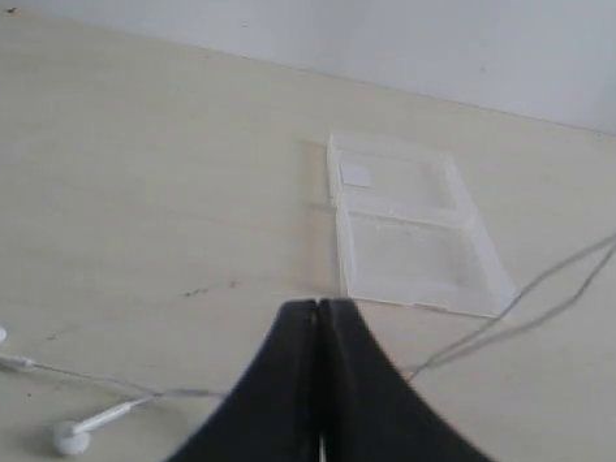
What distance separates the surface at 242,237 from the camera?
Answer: 431 mm
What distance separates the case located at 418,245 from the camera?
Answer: 466 mm
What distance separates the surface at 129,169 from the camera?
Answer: 462 mm
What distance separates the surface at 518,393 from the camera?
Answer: 378 mm
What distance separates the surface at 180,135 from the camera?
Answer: 513 mm
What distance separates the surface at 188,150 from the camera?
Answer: 499 mm
